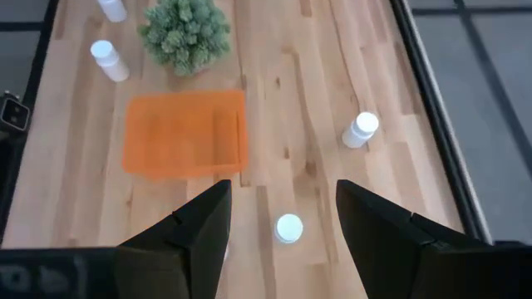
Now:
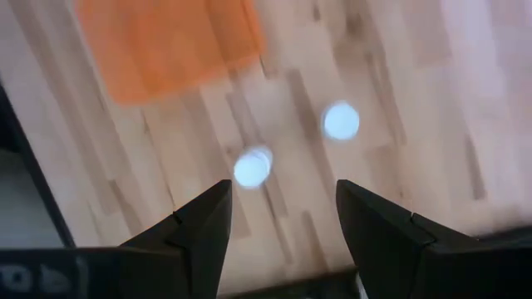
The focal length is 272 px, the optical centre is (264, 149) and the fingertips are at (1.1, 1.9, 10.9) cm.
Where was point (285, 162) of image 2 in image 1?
[237, 257]
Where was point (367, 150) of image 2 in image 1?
[307, 264]
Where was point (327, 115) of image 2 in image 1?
[280, 220]
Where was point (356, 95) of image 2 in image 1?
[304, 216]
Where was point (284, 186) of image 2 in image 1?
[231, 282]
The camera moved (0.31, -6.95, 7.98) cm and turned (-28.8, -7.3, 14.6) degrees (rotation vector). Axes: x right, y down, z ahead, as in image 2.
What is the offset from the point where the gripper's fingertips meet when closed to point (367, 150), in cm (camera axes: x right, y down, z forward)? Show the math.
In image 1: (307, 264)
Lens distortion: small
Without the rotation = (307, 264) rotated by (28.8, 7.3, -14.6) degrees = (349, 105)
Shift in y = 105 - 150 = -45 px
Pixels from centre = 105 - 149 = -44 px
Depth = (focal length × move down - pixels from centre × move ahead) / shift = (272 × (-6.95) - (-44) × 7.98) / (-45) = (-1890.4 - (-351.12)) / (-45) = -1539.28 / (-45) = 34.2 cm
Right of the camera ≈ 13.1 cm
Down from the camera ≈ 0.2 cm
From the fingertips = (right, down, depth) - fingertips = (13.1, 0.2, 34.2) - (1.1, 1.9, 10.9) = (12.0, -1.7, 23.3) cm
If I closed now, would that point be between the fingertips? no
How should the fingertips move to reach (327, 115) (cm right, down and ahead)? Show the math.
In image 1: (280, 220)
Lens distortion: small
Without the rotation = (280, 220) rotated by (28.8, 7.3, -14.6) degrees = (316, 70)
Shift in y = 70 - 115 = -45 px
Pixels from centre = 70 - 149 = -79 px
Depth = (focal length × move down - pixels from centre × move ahead) / shift = (272 × (-6.95) - (-79) × 7.98) / (-45) = (-1890.4 - (-630.42)) / (-45) = -1259.98 / (-45) = 28.0 cm
Right of the camera = (x - centre x) × depth / focal length = (327 - 264) × 28.0 / 272 = 6.5 cm
Down from the camera = (y - centre y) × depth / focal length = (115 - 149) × 28.0 / 272 = -3.5 cm
From the fingertips = (right, down, depth) - fingertips = (6.5, -3.5, 28.0) - (1.1, 1.9, 10.9) = (5.4, -5.4, 17.1) cm
If I closed now, would that point be between the fingertips? no
